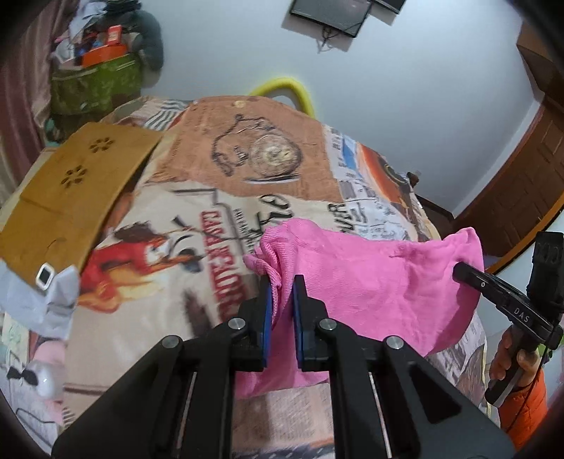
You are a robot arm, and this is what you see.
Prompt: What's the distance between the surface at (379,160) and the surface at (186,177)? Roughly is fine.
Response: Somewhere around 24 in.

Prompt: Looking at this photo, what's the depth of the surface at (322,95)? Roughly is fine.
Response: It's 46 in away.

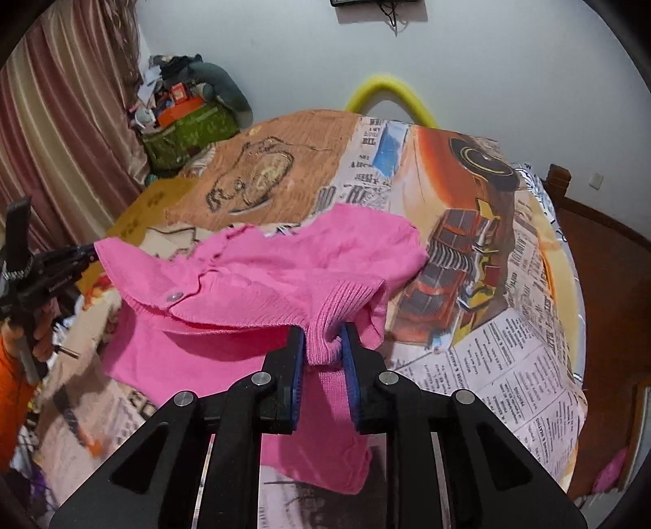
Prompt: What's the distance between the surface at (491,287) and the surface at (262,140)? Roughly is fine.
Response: Somewhere around 22 in.

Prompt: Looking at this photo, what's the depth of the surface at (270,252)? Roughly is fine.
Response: It's 11 in away.

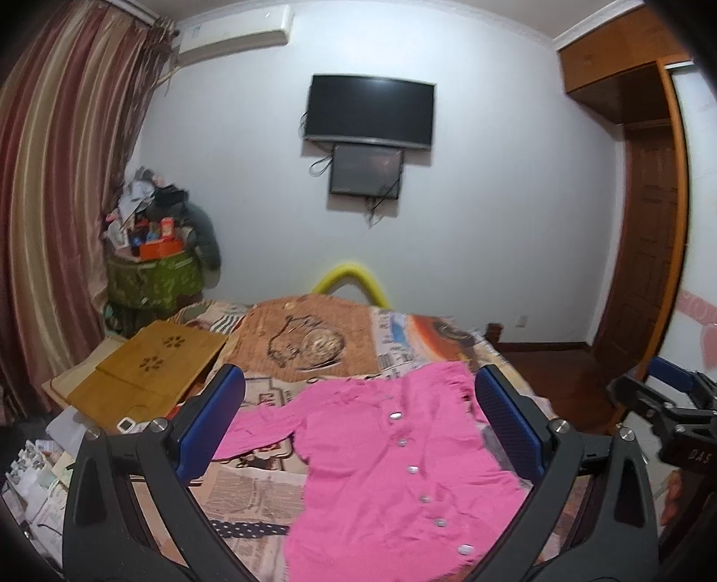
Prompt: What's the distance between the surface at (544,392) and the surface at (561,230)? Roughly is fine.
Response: Somewhere around 44 in.

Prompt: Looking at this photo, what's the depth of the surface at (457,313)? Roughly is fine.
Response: It's 68 in away.

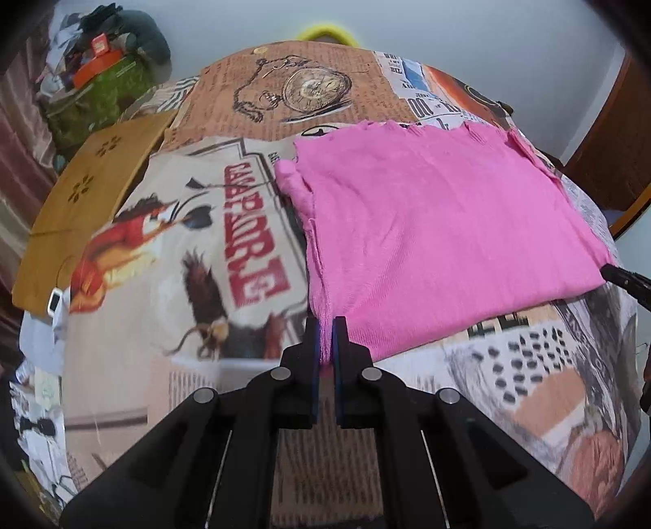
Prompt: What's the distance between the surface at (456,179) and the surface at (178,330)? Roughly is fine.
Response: Somewhere around 10 in.

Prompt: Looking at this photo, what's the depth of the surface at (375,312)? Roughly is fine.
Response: It's 5 in away.

